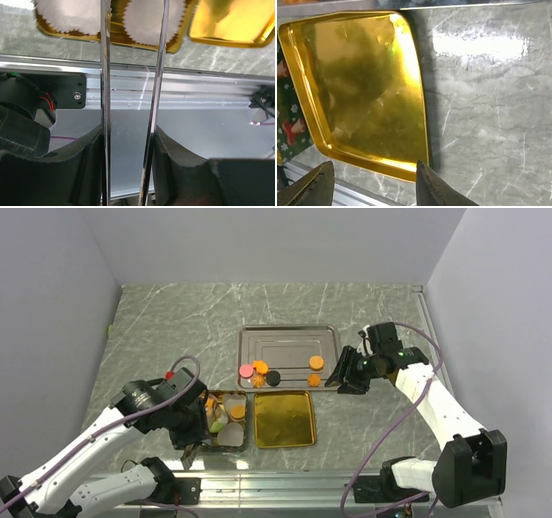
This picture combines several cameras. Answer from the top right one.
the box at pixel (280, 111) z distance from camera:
0.36 meters
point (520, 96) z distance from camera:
0.23 meters
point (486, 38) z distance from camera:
0.23 meters
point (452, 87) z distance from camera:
0.26 meters
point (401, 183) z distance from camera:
0.35 meters
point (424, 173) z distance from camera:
0.12 meters
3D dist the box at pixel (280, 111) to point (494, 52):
0.27 meters
